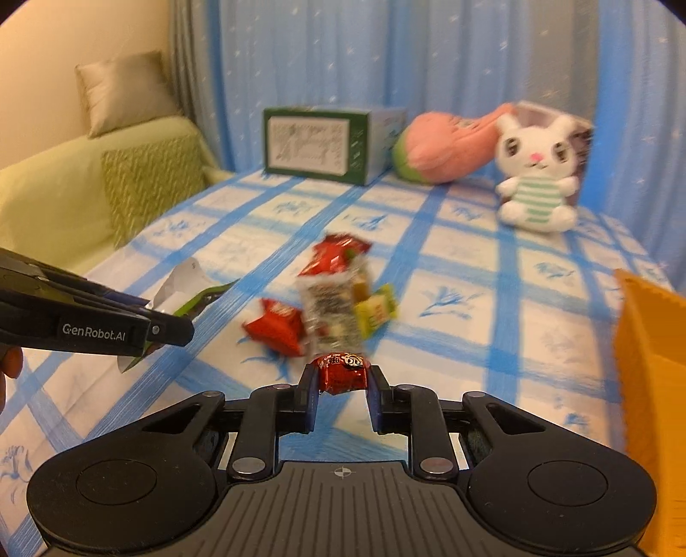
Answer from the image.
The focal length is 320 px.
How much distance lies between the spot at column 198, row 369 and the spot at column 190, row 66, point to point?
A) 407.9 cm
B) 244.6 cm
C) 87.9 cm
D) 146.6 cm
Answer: D
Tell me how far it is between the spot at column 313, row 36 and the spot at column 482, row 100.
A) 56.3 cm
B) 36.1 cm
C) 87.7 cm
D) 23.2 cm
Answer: A
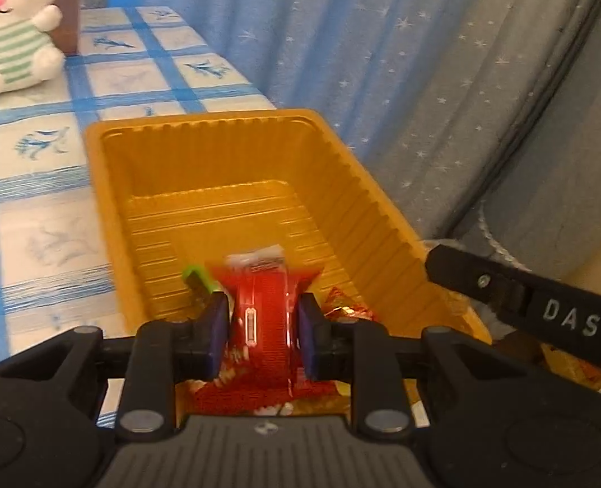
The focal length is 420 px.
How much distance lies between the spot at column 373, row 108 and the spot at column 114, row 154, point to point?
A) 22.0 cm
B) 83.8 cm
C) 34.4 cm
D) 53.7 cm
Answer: B
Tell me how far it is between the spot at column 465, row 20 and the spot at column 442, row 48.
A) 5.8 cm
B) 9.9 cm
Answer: B
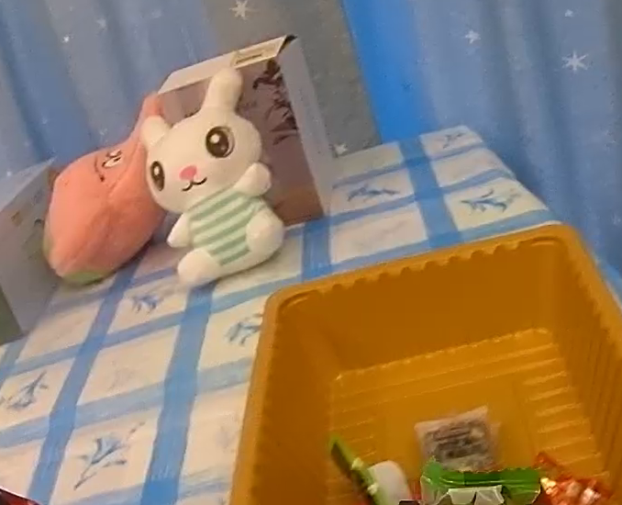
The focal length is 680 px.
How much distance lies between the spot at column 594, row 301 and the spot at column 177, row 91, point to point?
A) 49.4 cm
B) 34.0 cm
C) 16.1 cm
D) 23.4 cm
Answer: A
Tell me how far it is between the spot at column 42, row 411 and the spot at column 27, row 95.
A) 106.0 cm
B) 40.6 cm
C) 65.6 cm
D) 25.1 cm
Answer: C
